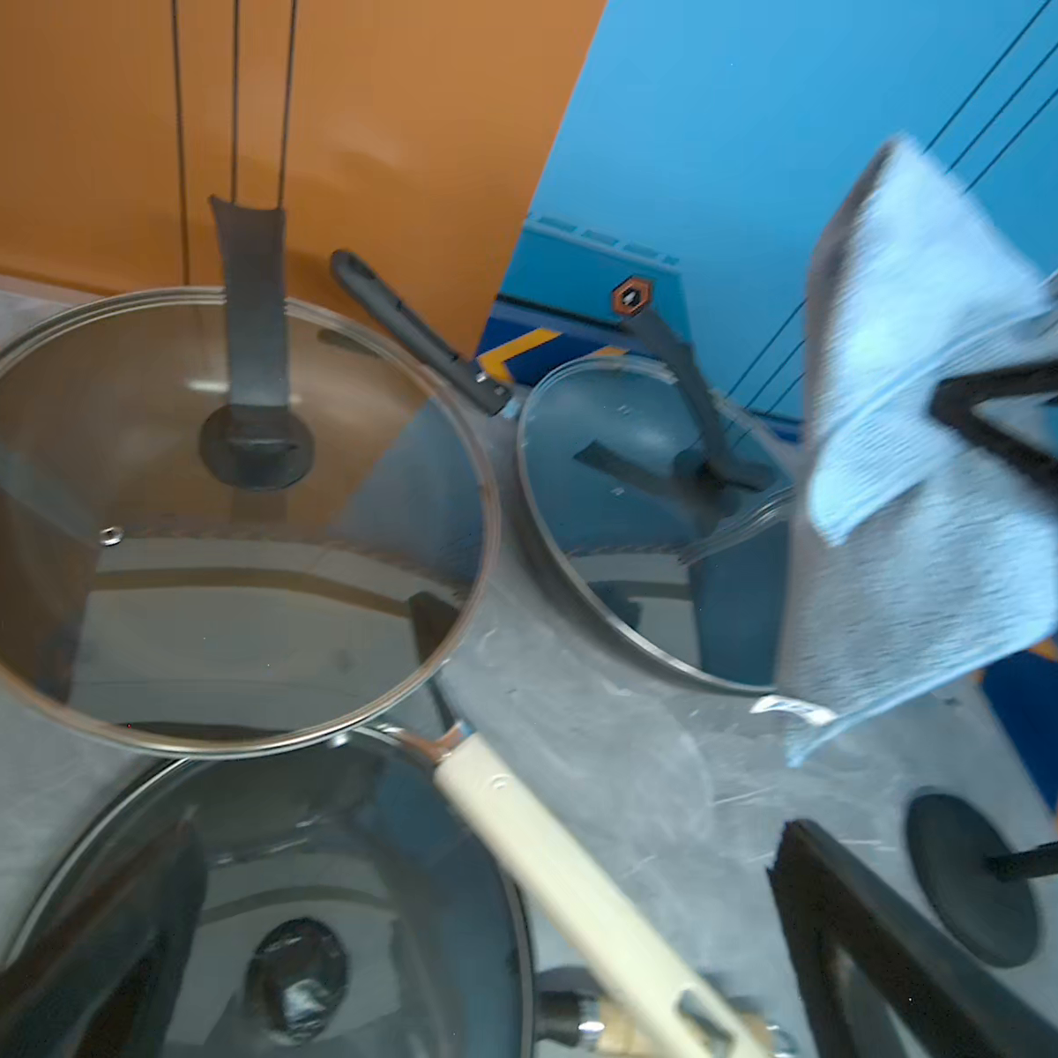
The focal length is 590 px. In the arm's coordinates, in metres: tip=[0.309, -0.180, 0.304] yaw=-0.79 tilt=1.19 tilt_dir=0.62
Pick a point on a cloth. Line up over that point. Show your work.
Cloth: pixel (928, 545)
Spot straight below the gripper: (297, 971)
Gap right in the picture ≈ 0.186 m
Gap up in the picture ≈ 0.117 m
Picture right, in the arm's axes = (cos(yaw), sin(yaw)) = (cos(-0.79), sin(-0.79)) = (0.704, -0.710)
Picture up, in the arm's axes = (-sin(yaw), cos(yaw)) = (0.710, 0.704)
Move = gap right * picture right + gap up * picture up = 0.186 * (0.704, -0.710) + 0.117 * (0.710, 0.704) = (0.214, -0.050) m
Target = tip + move = (0.309, -0.180) + (0.214, -0.050) = (0.523, -0.230) m
Length of the move = sqrt(0.214^2 + (-0.050)^2) = 0.220 m
Already lined up (within 0.02 m)? 0.220 >= 0.02, so no
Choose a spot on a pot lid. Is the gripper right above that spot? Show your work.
Pot lid: pixel (329, 817)
Spot straight below the gripper: (297, 971)
Gap right in the picture ≈ 0.011 m
Gap up in the picture ≈ 0.074 m
Picture right, in the arm's axes = (cos(yaw), sin(yaw)) = (cos(-0.79), sin(-0.79)) = (0.704, -0.710)
Picture up, in the arm's axes = (-sin(yaw), cos(yaw)) = (0.710, 0.704)
Move = gap right * picture right + gap up * picture up = 0.011 * (0.704, -0.710) + 0.074 * (0.710, 0.704) = (0.060, 0.044) m
Target = tip + move = (0.309, -0.180) + (0.060, 0.044) = (0.369, -0.136) m
Length of the move = sqrt(0.060^2 + 0.044^2) = 0.074 m
Lined up (within 0.02 m)? 0.074 >= 0.02, so no
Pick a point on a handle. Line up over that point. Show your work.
Handle: pixel (675, 1004)
Spot straight below the gripper: (297, 971)
Gap right in the picture ≈ 0.147 m
Gap up in the picture ≈ -0.011 m
Picture right, in the arm's axes = (cos(yaw), sin(yaw)) = (cos(-0.79), sin(-0.79)) = (0.704, -0.710)
Picture up, in the arm's axes = (-sin(yaw), cos(yaw)) = (0.710, 0.704)
Move = gap right * picture right + gap up * picture up = 0.147 * (0.704, -0.710) + (-0.011) * (0.710, 0.704) = (0.096, -0.112) m
Target = tip + move = (0.309, -0.180) + (0.096, -0.112) = (0.405, -0.292) m
Length of the move = sqrt(0.096^2 + (-0.112)^2) = 0.148 m
Already lined up (within 0.02 m)? 0.148 >= 0.02, so no
